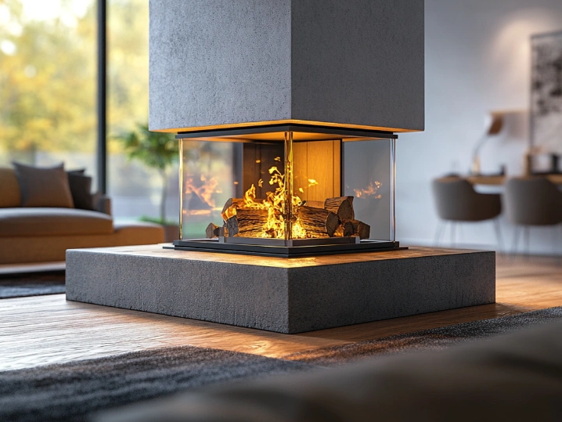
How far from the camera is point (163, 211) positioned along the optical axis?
8458 mm

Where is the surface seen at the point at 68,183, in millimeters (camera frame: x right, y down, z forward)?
(-1971, -254, 7163)

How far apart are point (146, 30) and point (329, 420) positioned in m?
9.22

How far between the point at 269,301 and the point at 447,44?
6.73 m

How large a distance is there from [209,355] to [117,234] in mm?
4313

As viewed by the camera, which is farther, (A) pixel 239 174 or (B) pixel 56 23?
(B) pixel 56 23

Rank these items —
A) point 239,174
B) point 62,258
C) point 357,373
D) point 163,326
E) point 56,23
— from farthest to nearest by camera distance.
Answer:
1. point 56,23
2. point 62,258
3. point 239,174
4. point 163,326
5. point 357,373

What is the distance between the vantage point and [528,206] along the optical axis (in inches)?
285

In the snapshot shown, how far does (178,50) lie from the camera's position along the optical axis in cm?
403

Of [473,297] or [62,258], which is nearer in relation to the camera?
[473,297]

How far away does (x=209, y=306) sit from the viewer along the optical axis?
3467 mm

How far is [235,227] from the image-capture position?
13.0ft

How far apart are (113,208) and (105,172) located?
459mm

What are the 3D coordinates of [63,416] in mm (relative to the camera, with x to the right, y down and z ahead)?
(-525, 498, 1874)

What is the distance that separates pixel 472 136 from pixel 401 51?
5019mm

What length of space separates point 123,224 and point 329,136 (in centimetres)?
348

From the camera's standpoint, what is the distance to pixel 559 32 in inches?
318

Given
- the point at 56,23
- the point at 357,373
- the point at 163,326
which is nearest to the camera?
the point at 357,373

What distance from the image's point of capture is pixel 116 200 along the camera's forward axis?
343 inches

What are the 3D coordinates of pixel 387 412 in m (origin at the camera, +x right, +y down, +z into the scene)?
(0.05, 0.09, 0.33)

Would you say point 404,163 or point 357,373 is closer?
point 357,373

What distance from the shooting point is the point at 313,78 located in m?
3.61

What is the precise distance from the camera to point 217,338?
3.05 meters
